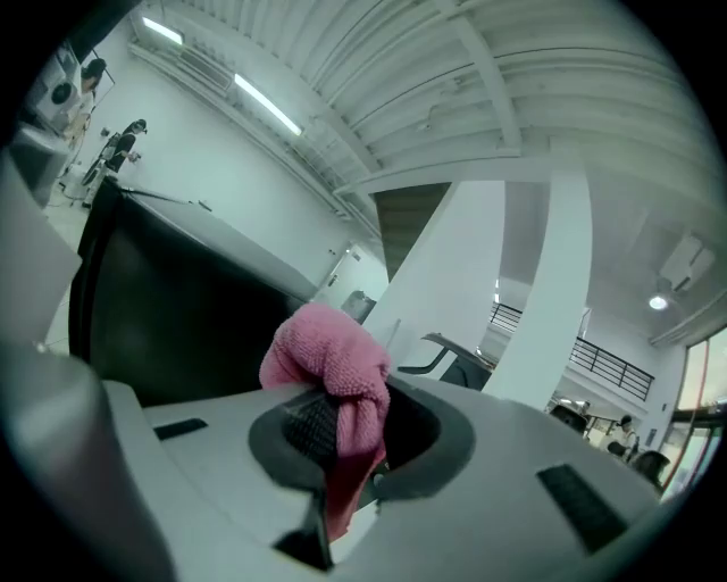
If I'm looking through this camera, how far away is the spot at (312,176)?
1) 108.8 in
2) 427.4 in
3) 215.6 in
1)
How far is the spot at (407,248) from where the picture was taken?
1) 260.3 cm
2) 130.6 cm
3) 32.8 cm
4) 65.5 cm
1)
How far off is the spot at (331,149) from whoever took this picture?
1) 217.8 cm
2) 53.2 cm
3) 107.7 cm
1)
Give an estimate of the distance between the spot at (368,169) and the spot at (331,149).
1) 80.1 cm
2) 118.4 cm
1)
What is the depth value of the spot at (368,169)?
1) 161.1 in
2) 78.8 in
2)
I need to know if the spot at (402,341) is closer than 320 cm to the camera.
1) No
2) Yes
2)
